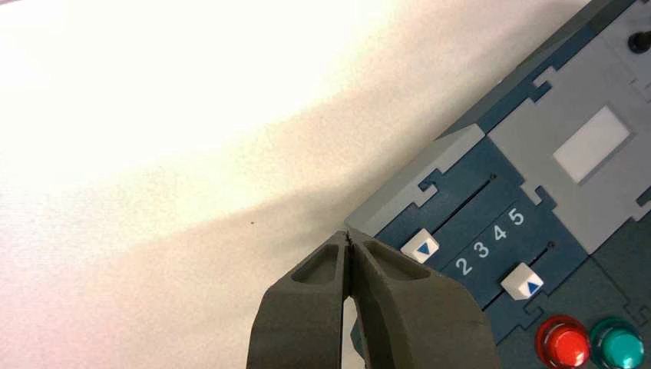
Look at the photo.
I'd like the distance from the camera to the spot at pixel (218, 71). Answer in cm.
Answer: 28.9 cm
Measure the spot at pixel (325, 153) to the spot at pixel (560, 303), straight line. Answer in cm.
Answer: 19.6 cm
Please compute the straight-line distance between the spot at pixel (218, 71) and the spot at pixel (68, 276). Answer in cm.
Answer: 21.3 cm
Does the spot at pixel (96, 73) appear closer to the camera than the spot at pixel (560, 303) in this picture? Reply YES or NO.
Answer: NO
Give the depth of the spot at pixel (498, 158) relative to the camera. Answer in cm.
Answer: 20.6 cm
Say the depth of the spot at pixel (68, 276). Answer in cm.
Answer: 27.4 cm
Please compute the straight-line distance between the spot at pixel (96, 73) and the spot at pixel (498, 158). Answer in cm.
Answer: 32.5 cm
